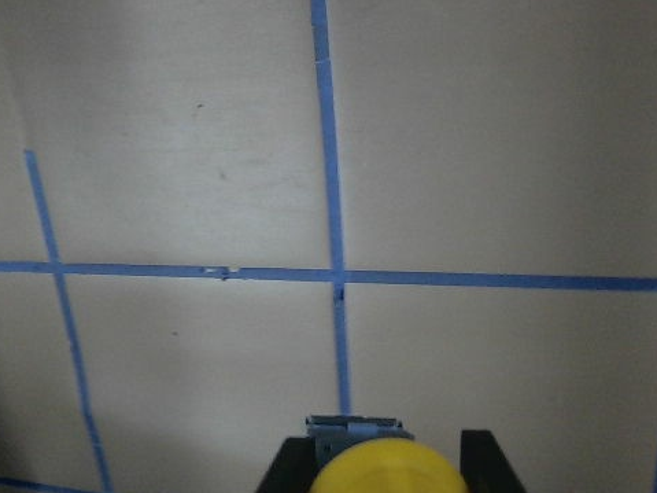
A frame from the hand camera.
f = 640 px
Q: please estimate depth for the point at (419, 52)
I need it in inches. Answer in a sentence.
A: The range from the camera to the point at (419, 52) is 15.9 in.
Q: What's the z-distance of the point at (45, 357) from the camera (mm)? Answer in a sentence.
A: The depth of the point at (45, 357) is 589 mm.
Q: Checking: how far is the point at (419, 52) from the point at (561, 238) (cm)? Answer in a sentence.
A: The distance of the point at (419, 52) from the point at (561, 238) is about 15.5 cm.
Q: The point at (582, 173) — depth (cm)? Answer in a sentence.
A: The distance between the lens and the point at (582, 173) is 40.7 cm.
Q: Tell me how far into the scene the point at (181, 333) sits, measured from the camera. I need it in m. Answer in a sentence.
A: The z-distance from the camera to the point at (181, 333) is 0.538 m.
